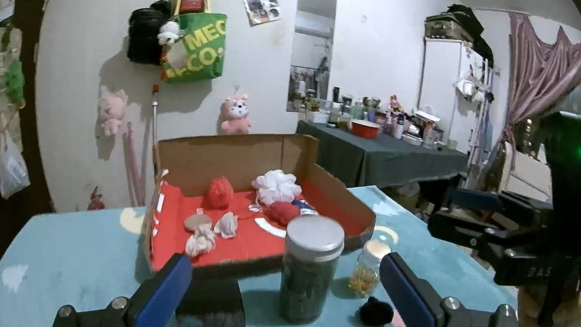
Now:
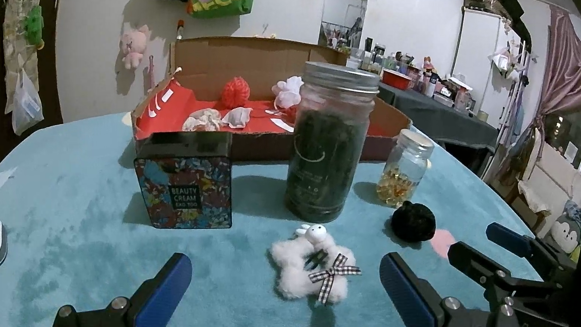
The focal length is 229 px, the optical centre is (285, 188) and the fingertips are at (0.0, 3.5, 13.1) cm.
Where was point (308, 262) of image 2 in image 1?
out of view
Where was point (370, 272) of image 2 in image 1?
out of view
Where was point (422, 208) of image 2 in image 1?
[382, 304]
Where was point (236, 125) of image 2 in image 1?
[228, 235]
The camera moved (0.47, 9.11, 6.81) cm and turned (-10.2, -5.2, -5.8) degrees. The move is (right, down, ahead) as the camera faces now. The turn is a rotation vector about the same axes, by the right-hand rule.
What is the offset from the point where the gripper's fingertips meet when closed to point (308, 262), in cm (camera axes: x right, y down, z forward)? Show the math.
Match in image 1: out of view, so can't triangulate
Depth ≈ 14.5 cm
Right of the camera ≈ 1.5 cm
Down from the camera ≈ 4.9 cm
Offset = (right, down, depth) - fingertips = (1.5, 4.9, 14.5) - (0.0, 3.5, 13.1) = (1.5, 1.4, 1.4) cm
Would closing now pinch that exact spot? maybe
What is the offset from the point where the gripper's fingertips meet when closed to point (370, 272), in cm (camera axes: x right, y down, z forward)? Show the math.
Match in image 1: out of view, so can't triangulate
Depth ≈ 15.4 cm
Right of the camera ≈ 6.3 cm
Down from the camera ≈ 6.2 cm
Offset = (right, down, depth) - fingertips = (6.3, 6.2, 15.4) - (0.0, 3.5, 13.1) = (6.3, 2.7, 2.3) cm
Would closing now pinch that exact spot? no
